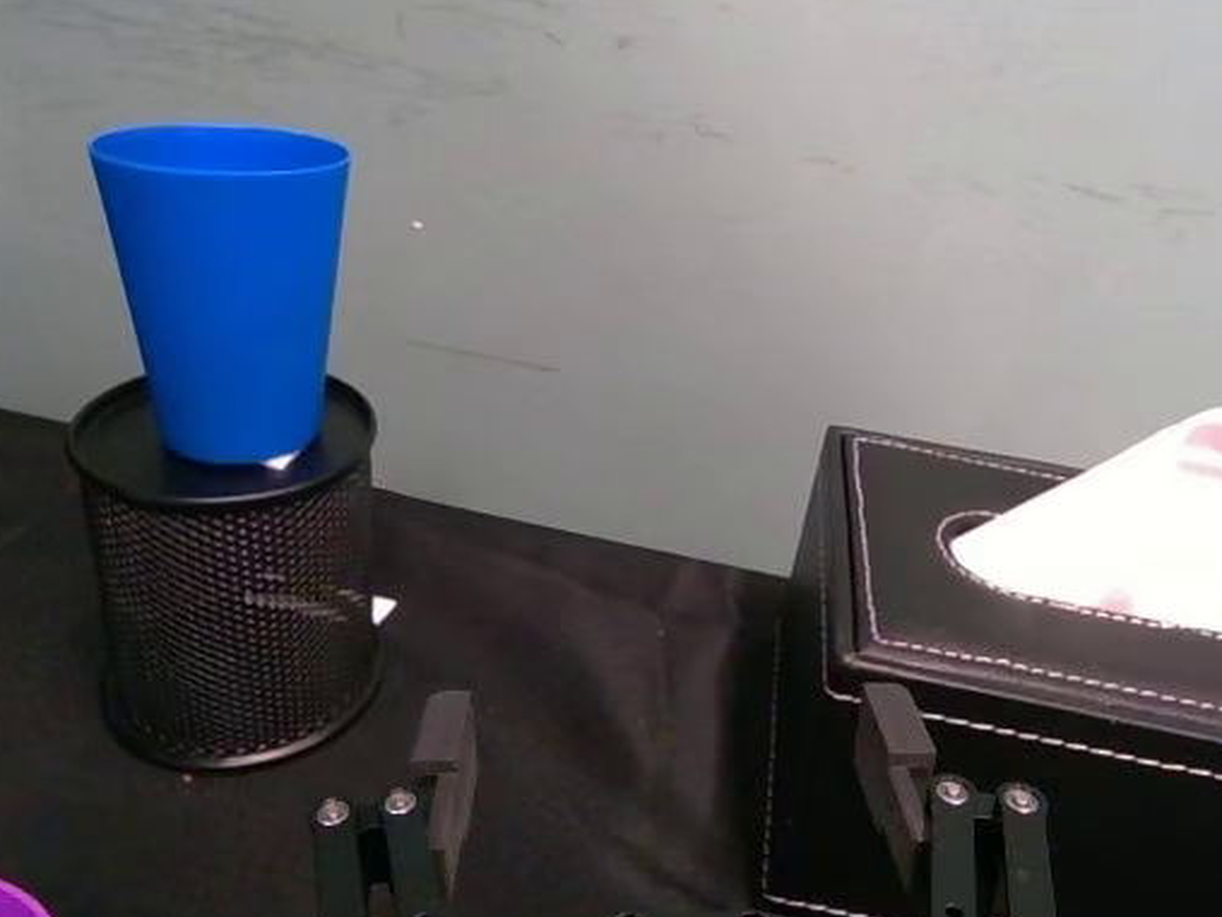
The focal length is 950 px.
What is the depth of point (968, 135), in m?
0.554
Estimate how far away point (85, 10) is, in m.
0.654
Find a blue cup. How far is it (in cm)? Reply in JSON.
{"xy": [222, 213], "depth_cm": 21.9}
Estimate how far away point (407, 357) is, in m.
0.709
